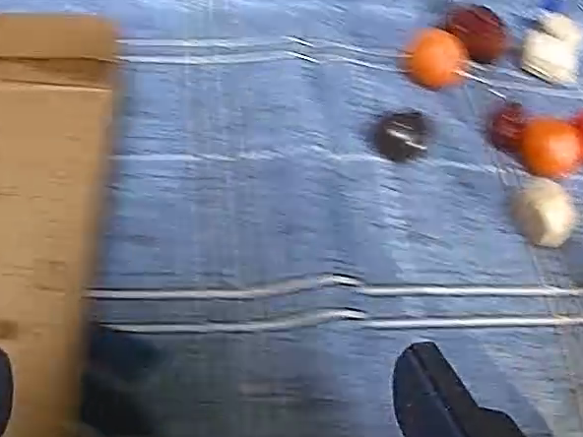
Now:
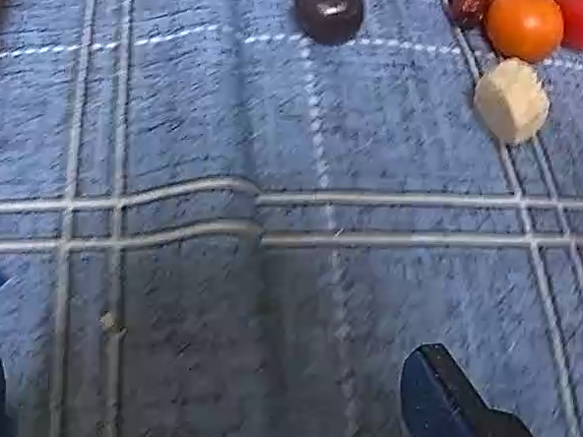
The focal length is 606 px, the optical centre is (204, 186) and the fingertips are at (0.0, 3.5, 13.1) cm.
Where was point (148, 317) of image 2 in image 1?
[281, 385]
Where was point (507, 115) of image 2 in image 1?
[540, 224]
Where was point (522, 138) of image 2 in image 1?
[550, 241]
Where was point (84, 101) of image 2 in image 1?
[207, 206]
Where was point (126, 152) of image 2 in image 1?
[249, 251]
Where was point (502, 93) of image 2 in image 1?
[536, 206]
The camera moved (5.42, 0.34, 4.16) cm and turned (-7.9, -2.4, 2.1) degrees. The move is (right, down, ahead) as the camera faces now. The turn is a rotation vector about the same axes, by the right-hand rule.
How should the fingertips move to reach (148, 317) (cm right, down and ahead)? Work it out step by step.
Match in image 1: (281, 385)
Lens distortion: small
With the camera's turn undone = (281, 385) rotated by (7.9, 2.4, -2.1) degrees = (309, 294)
Shift in x = 309 - 148 = 161 px
Pixels from centre = 309 - 204 = 105 px
Depth = (focal length × move right - pixels from centre × move ahead) / shift = (606 × 5.42 - 105 × 4.16) / 161 = (3284.52 - 436.8) / 161 = 2847.72 / 161 = 17.7 cm
Right of the camera = (x - centre x) × depth / focal length = (148 - 204) × 17.7 / 606 = -1.6 cm
Down from the camera = (y - centre y) × depth / focal length = (317 - 186) × 17.7 / 606 = 3.8 cm
From the fingertips = (right, down, depth) - fingertips = (-1.6, 3.8, 17.7) - (0.0, 3.5, 13.1) = (-1.6, 0.3, 4.6) cm
Between the fingers? no
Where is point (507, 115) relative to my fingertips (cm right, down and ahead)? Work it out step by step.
Match in image 1: (540, 224)
Lens distortion: too large to triangulate
Depth ≈ 18.6 cm
Right of the camera ≈ 10.3 cm
Down from the camera ≈ -2.4 cm
From the fingertips = (right, down, depth) - fingertips = (10.3, -2.4, 18.6) - (0.0, 3.5, 13.1) = (10.3, -5.9, 5.5) cm
Between the fingers? no
